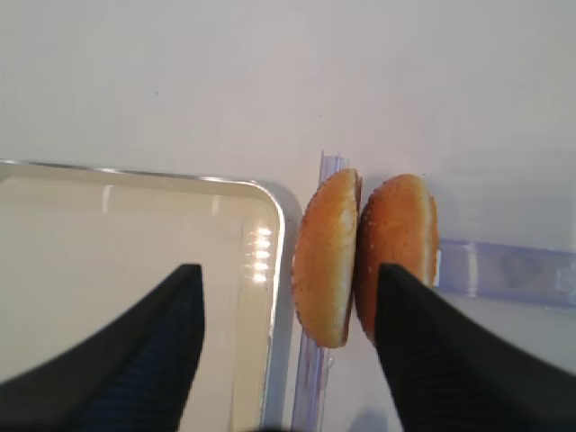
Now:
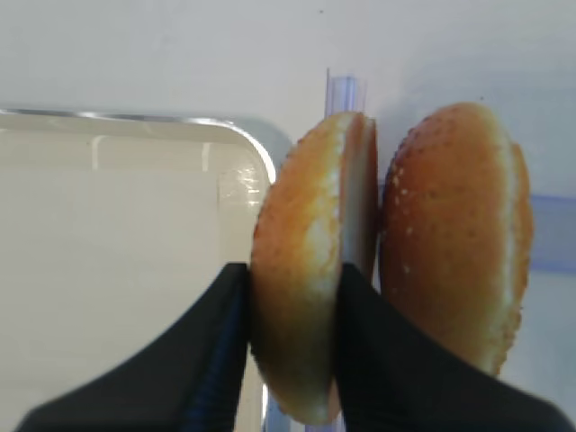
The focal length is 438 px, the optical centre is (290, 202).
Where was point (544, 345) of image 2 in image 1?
hidden
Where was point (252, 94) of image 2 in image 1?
[270, 164]
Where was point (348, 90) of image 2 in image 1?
[338, 165]
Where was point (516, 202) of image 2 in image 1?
[430, 227]
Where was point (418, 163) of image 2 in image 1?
[378, 206]
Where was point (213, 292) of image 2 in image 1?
on the gripper
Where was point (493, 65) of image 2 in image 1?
[433, 154]
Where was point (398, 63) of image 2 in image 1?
[371, 149]
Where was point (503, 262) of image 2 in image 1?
[423, 260]
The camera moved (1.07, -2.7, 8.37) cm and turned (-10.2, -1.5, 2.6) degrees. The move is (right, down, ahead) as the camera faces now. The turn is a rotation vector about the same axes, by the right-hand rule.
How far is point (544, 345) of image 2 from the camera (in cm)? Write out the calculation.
Match in image 1: hidden, so can't triangulate
Estimated depth ~ 20.3 cm
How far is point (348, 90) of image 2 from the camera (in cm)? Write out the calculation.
Match in image 1: (338, 165)
Lens distortion: small
Corrected for the turn = (338, 165) rotated by (10.2, 1.5, -2.6) degrees = (348, 82)
Shift in y = 82 - 90 = -8 px, too small to triangulate
Estimated depth ~ 20.9 cm
